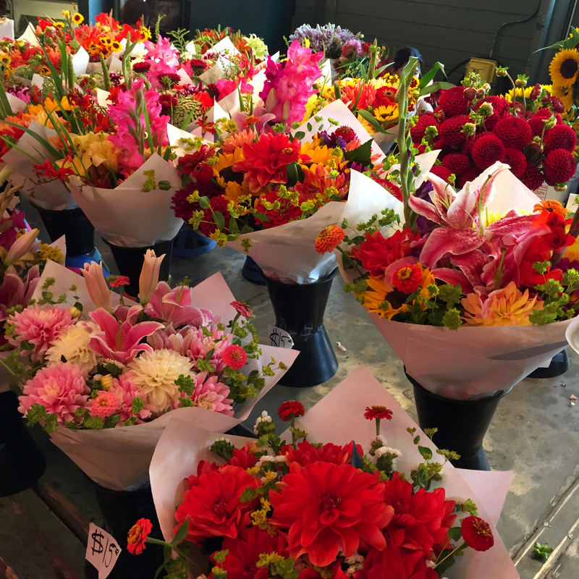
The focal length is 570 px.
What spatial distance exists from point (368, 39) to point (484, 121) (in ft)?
13.1

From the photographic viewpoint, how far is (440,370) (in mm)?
862

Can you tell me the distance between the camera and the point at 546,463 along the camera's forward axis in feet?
3.76

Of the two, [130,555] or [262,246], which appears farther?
[262,246]

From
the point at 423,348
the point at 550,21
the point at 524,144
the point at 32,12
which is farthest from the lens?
the point at 32,12

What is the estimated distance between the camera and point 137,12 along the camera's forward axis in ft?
13.2

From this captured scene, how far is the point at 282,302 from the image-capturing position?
1.31m

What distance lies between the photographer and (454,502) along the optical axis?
64cm

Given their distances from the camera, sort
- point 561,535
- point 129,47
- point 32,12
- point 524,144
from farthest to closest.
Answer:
point 32,12 → point 129,47 → point 524,144 → point 561,535

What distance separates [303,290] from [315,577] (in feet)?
2.50

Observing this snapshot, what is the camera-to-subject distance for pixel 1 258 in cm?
99

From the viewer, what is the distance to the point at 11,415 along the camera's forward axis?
3.48 ft

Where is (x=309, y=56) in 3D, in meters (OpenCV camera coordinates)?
(0.05, -0.53, 1.31)

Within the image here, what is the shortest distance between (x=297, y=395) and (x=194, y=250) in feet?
2.50

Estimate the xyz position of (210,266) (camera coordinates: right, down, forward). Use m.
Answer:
(-0.26, -0.07, 1.85)

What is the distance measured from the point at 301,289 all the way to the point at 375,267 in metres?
0.41

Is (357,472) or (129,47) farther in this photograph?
(129,47)

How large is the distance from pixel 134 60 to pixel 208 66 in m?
0.32

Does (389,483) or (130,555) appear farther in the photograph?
(130,555)

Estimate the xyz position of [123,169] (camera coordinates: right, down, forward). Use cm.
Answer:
(-38, -28, 132)

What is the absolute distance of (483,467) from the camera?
1.03 meters

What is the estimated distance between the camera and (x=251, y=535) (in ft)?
1.94

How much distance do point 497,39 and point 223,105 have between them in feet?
10.9
